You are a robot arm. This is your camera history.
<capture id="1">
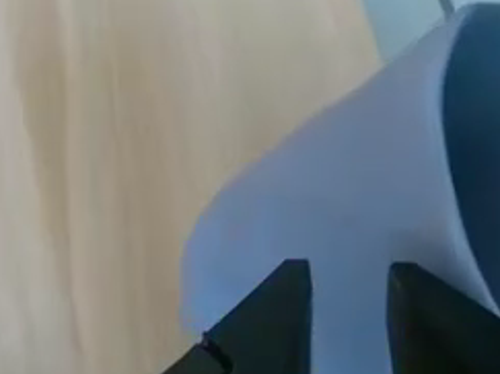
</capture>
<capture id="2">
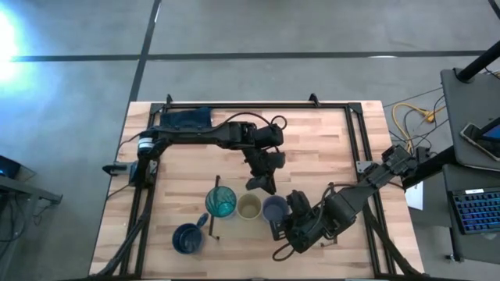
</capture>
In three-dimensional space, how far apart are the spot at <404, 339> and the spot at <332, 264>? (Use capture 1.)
3.4 cm
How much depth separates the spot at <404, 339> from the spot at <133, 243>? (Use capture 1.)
8.9 cm
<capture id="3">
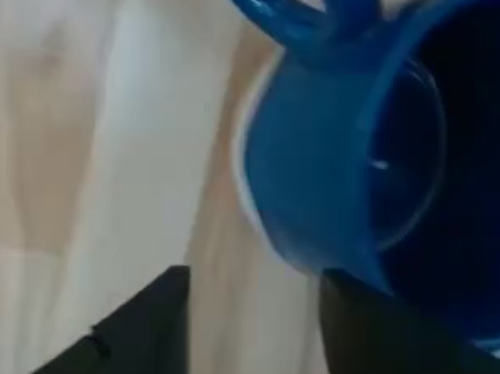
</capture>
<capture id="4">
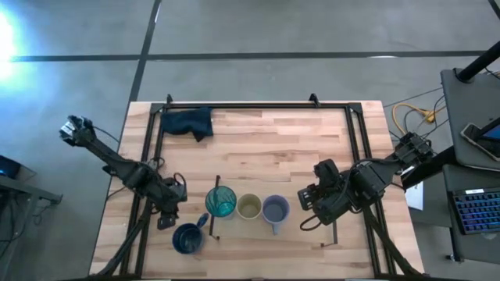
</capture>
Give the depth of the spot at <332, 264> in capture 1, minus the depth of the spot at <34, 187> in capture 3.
-6.7 cm
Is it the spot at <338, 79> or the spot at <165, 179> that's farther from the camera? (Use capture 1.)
the spot at <338, 79>
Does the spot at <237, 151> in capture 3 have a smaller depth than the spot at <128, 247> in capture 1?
no
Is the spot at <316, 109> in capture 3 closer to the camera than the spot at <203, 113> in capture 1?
yes
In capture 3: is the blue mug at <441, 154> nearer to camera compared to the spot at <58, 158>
no
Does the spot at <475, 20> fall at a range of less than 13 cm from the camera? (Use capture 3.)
no
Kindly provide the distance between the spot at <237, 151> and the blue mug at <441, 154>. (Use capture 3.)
8.5 cm
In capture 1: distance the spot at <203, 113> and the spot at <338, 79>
6.7 cm
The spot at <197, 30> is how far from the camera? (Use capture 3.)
20.5 cm
